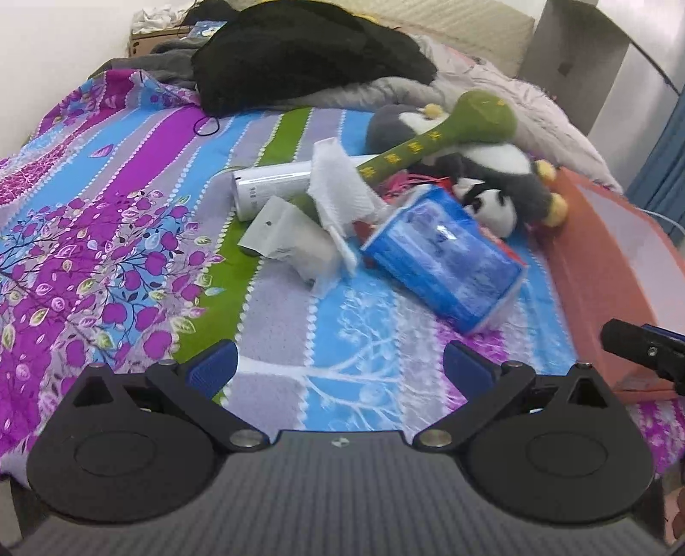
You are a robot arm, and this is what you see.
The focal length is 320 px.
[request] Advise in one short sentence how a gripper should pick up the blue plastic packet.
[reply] Grip it gently across its narrower side so the soft packaging isn't crushed or torn.
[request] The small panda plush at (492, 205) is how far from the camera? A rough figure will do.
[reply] 307 mm
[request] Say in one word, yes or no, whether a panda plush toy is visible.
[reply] Yes
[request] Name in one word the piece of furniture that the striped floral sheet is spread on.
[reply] Bed
